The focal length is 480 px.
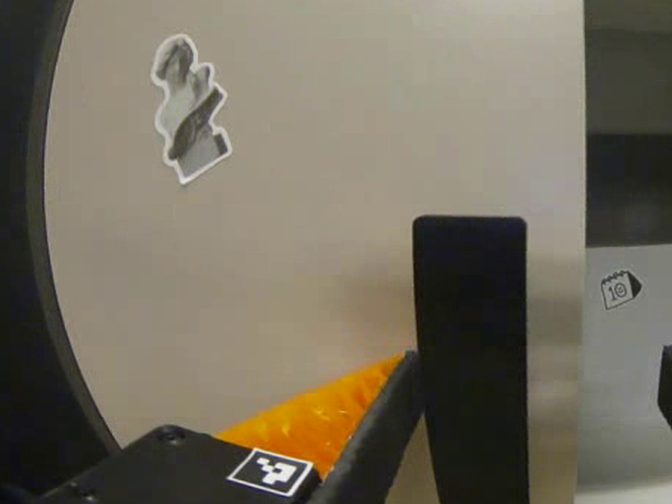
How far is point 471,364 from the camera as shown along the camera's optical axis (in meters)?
0.116

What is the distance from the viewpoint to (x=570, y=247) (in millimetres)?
129

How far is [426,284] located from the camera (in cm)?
11.6

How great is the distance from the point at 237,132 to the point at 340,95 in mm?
41

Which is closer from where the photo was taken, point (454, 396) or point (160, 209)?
point (454, 396)

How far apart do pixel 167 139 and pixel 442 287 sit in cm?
12.3

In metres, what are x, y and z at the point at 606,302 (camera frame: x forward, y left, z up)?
(0.393, -0.247, -0.063)

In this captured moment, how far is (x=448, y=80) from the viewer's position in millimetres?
133

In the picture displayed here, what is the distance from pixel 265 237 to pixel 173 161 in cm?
5.0

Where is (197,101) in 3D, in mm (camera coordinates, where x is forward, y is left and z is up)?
(166, 56, 57)

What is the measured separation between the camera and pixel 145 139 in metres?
0.177

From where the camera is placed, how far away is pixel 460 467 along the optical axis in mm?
125

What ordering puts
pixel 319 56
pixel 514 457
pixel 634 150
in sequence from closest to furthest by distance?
1. pixel 514 457
2. pixel 319 56
3. pixel 634 150

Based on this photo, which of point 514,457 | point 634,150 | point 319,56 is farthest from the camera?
point 634,150

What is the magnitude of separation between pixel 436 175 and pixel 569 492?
0.472 feet

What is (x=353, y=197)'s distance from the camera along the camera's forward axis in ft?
0.492

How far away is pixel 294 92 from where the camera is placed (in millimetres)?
152

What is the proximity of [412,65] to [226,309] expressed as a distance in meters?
0.117

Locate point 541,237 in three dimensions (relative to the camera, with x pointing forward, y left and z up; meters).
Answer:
(0.132, -0.061, 0.004)

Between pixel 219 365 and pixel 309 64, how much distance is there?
130 millimetres

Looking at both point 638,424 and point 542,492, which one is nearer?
point 542,492

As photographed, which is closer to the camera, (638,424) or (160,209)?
(160,209)

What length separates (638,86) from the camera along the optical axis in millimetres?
324
